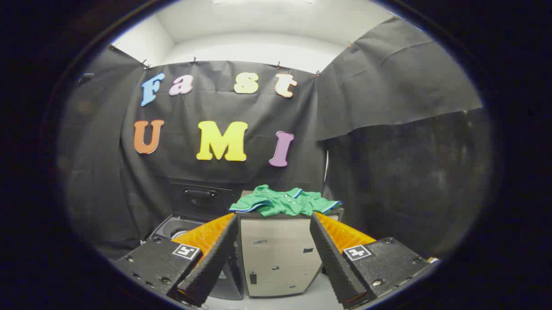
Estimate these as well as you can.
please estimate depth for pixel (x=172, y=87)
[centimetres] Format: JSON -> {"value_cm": 84.5}
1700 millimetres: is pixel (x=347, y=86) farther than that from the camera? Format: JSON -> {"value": false}
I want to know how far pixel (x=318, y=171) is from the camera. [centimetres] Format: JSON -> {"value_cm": 110.7}
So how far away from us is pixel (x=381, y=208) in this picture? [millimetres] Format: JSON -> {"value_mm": 554}
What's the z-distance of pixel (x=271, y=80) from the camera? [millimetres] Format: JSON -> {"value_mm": 1038}
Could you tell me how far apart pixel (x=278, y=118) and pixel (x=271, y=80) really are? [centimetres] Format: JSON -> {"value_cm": 38.7}
